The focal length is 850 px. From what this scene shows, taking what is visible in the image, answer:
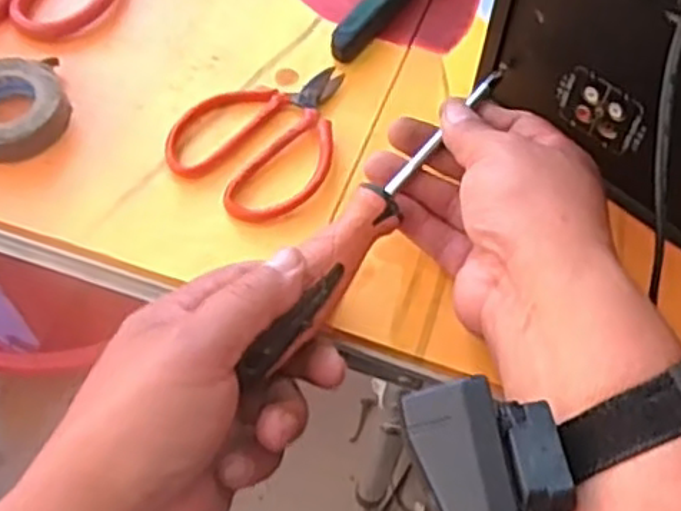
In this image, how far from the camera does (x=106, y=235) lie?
425mm

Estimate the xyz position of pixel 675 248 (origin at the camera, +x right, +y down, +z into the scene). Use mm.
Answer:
(167, -4, 408)

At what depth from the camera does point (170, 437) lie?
0.30 m

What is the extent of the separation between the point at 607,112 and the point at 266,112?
0.18 metres

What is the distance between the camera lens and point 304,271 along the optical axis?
34.9 centimetres

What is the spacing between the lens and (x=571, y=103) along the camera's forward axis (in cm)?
41.0

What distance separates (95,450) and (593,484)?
16.6 cm

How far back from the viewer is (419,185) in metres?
0.40

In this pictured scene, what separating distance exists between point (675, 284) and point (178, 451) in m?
0.25

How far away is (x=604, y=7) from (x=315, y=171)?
164 mm

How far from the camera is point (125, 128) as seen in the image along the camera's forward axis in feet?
1.49

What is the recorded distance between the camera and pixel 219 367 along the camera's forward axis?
1.037 feet

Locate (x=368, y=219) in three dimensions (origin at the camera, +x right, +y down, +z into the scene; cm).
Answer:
(1.3, -1.6, 37.6)

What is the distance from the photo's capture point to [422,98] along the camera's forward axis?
46.6 cm

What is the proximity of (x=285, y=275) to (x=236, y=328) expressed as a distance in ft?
0.10

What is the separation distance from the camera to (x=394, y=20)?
0.49m

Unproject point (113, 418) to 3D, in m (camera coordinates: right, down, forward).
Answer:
(-0.076, 0.055, 0.303)

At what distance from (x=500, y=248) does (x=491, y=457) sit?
91 mm
